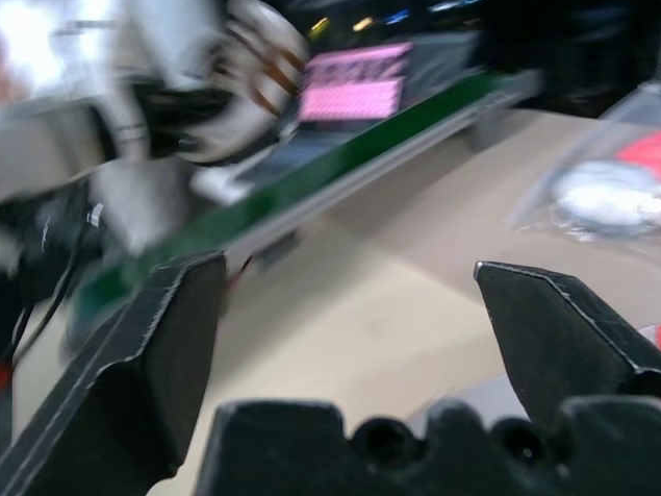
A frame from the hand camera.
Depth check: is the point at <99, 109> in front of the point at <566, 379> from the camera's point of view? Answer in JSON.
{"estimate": false}
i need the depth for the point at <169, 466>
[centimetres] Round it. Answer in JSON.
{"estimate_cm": 7}
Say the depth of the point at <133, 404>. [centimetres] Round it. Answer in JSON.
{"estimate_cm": 6}
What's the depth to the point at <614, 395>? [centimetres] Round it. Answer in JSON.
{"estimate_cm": 6}
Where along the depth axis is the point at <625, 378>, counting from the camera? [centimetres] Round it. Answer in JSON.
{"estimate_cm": 6}
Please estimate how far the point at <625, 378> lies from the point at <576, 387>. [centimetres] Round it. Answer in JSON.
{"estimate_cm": 1}
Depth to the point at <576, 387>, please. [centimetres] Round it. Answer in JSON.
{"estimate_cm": 7}
